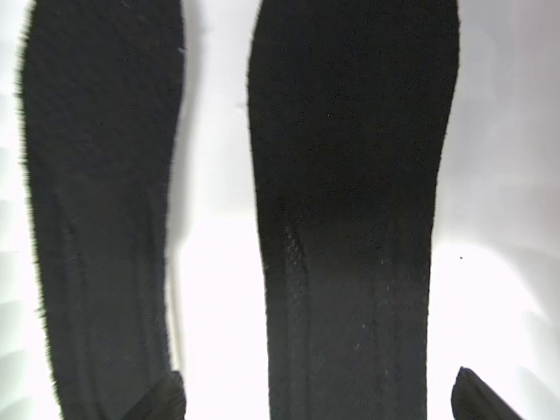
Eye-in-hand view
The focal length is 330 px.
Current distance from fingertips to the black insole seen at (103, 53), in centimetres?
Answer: 14cm
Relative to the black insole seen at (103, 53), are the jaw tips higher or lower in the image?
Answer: lower
